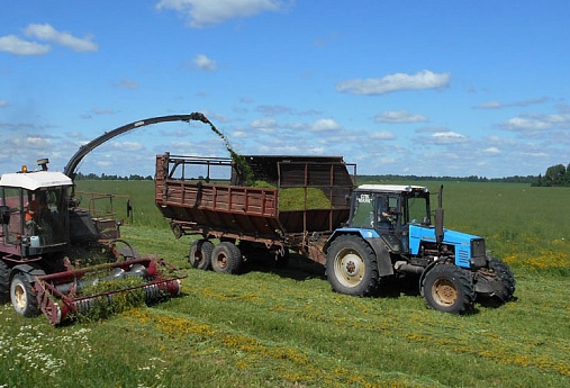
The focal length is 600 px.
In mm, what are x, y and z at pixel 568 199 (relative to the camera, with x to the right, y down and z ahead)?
(25734, 495, 56124)

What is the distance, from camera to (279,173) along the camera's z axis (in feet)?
43.8

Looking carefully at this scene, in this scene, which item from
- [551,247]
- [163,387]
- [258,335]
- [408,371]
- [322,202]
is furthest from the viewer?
[551,247]

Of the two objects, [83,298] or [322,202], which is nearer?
[83,298]

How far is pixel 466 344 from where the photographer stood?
8.69 m

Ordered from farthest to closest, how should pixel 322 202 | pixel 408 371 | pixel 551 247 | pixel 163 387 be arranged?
pixel 551 247 → pixel 322 202 → pixel 408 371 → pixel 163 387

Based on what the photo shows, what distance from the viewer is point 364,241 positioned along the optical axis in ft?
39.6

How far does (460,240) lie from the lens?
11.3 metres

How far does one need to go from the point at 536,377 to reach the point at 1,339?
22.7ft

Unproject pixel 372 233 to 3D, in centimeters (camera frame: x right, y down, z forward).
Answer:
(174, 78, 1212)

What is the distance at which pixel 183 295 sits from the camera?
1141cm

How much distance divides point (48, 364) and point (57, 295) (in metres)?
2.85

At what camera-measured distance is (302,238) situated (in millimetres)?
13436

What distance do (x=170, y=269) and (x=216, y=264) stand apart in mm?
3495

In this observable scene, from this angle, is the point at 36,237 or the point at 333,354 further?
the point at 36,237

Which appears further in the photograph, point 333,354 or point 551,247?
point 551,247

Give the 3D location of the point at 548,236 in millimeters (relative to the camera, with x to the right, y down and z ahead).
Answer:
(10002, 1620, 23497)

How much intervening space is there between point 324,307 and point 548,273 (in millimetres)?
7313

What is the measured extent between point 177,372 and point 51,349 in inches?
76.2

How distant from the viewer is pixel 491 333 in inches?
367

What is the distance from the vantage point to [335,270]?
12375mm

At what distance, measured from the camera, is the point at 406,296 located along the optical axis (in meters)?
12.1

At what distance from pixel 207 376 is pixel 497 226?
22.9 m
